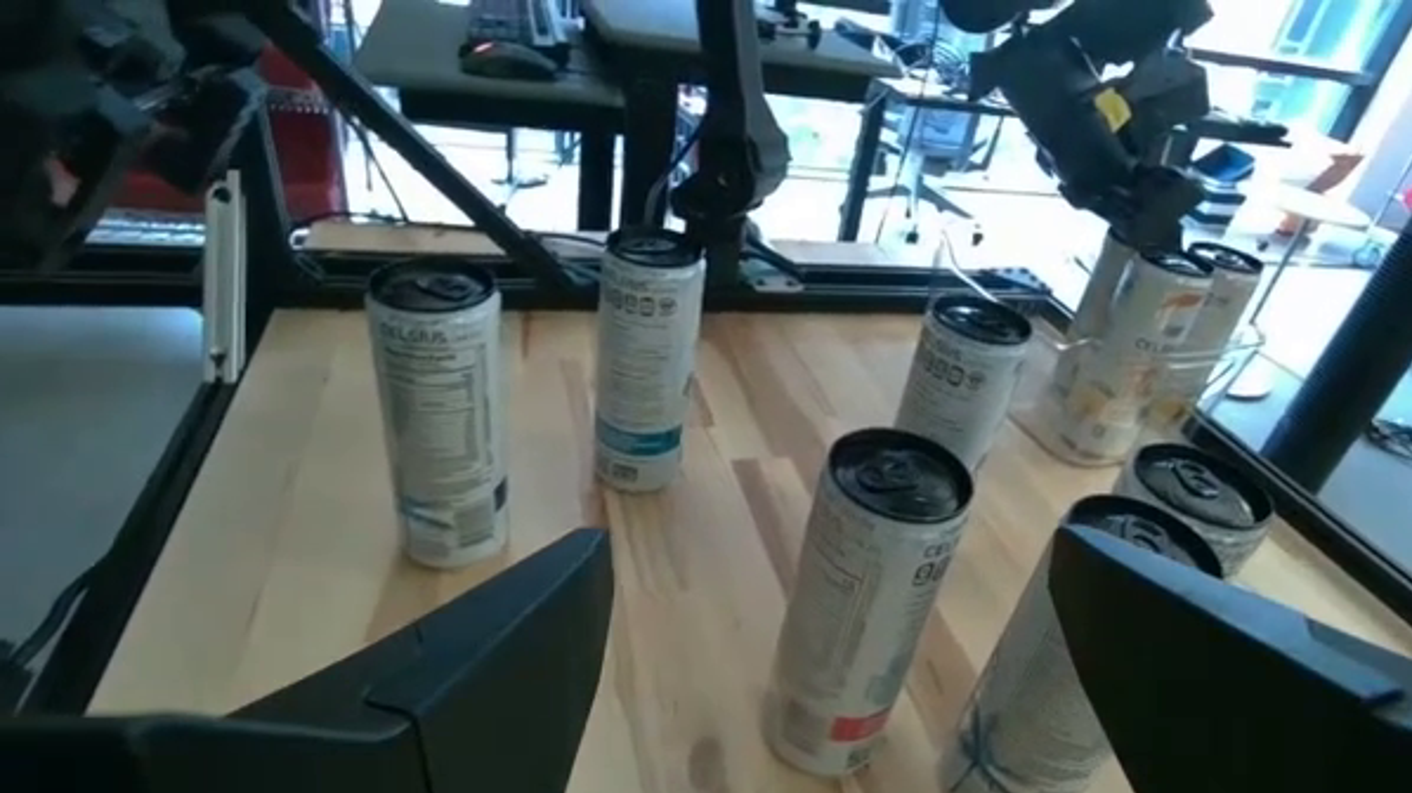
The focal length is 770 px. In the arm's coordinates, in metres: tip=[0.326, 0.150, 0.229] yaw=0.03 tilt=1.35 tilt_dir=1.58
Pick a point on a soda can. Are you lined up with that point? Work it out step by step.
Soda can: at (652, 258)
Where the gripper would land if it went straight down: below the picture
Offset right in the picture ≈ -0.065 m
Offset up in the picture ≈ 0.310 m
Picture right, in the arm's axes = (cos(yaw), sin(yaw)) = (cos(0.03), sin(0.03)) = (1.000, 0.030)
Picture up, in the arm's axes = (-sin(yaw), cos(yaw)) = (-0.030, 1.000)
Move = offset right × picture right + offset up × picture up = -0.065 × (1.000, 0.030) + 0.310 × (-0.030, 1.000) = (-0.074, 0.308) m
New position = tip + move = (0.326, 0.150) + (-0.074, 0.308) = (0.252, 0.458) m
Length of the move = √((-0.074)² + 0.308²) = 0.317 m
Lined up (within 0.02 m)? 0.317 ≥ 0.02, so no
